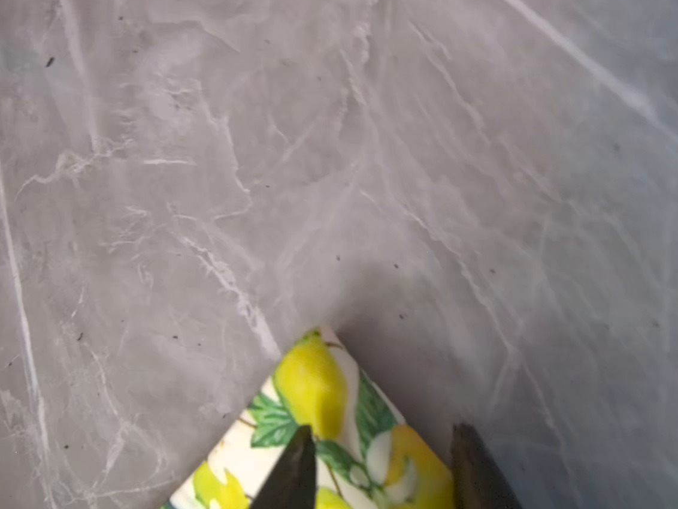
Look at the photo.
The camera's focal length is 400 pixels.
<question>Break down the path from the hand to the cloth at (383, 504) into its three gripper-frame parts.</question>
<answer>Left 1 millimeter; down 3 millimeters; back 10 millimeters</answer>
